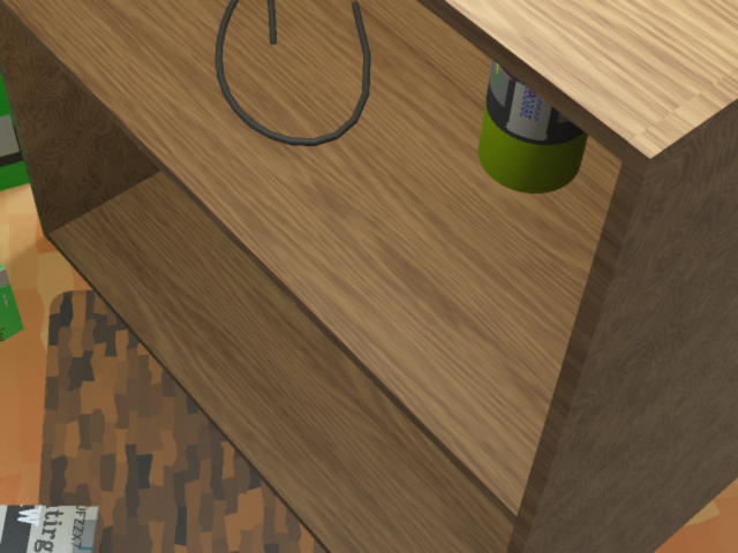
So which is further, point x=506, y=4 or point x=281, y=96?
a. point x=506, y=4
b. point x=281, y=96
b
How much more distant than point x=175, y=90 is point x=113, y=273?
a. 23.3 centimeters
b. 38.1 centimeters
a
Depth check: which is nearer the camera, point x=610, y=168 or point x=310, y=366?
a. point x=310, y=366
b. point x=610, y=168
b
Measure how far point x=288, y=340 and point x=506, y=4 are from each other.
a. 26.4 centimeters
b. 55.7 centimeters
b
